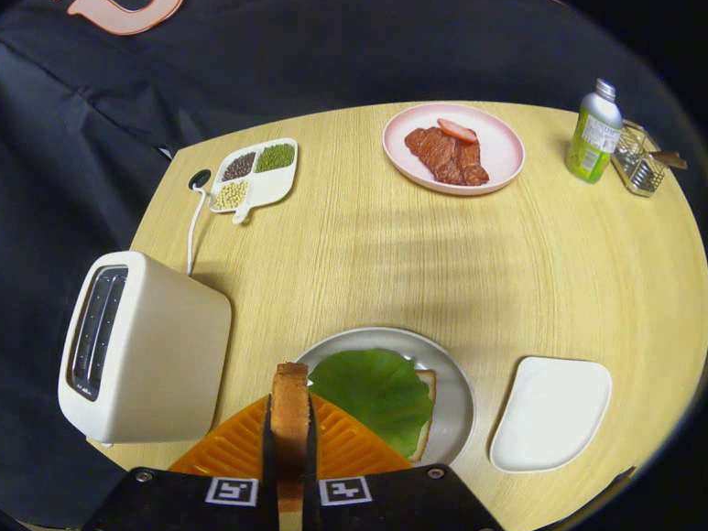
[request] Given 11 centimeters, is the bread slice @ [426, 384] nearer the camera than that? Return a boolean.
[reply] False
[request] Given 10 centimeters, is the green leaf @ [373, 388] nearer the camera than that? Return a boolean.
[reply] False
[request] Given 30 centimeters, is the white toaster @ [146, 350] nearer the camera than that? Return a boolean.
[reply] True
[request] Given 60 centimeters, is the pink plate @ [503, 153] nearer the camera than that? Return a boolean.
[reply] True
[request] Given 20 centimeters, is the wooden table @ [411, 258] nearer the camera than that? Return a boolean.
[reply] False
